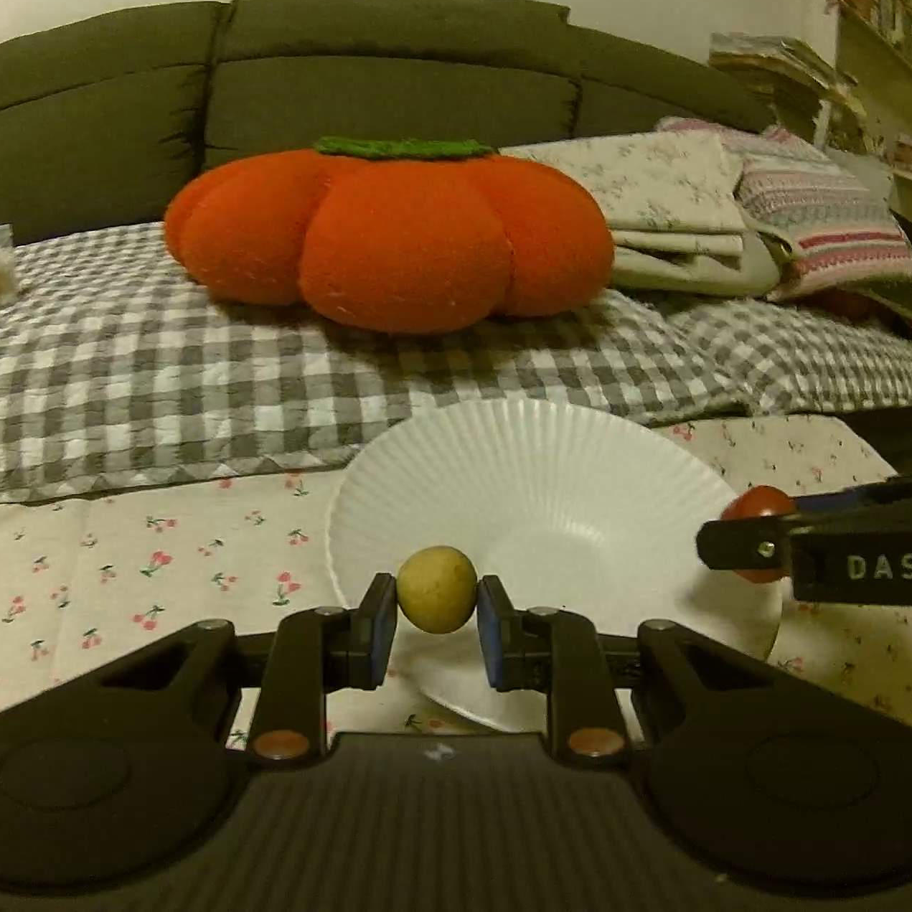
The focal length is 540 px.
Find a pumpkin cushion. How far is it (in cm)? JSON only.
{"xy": [388, 238], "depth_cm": 28.1}
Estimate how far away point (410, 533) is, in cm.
24.6
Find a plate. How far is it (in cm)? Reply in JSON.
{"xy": [537, 473], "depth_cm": 29.4}
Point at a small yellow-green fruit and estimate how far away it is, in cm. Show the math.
Pixel: (437, 590)
Edges: (436, 546), (436, 634)
Apparent span = 634 - 546 = 88 px
Actual span ≈ 2.5 cm
Distance = focal length × actual span / apparent span = 540 × 2.5 / 88 = 15.3 cm
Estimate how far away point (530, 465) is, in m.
0.296
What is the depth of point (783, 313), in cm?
50.9
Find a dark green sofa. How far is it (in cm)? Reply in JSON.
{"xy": [85, 108], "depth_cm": 53.5}
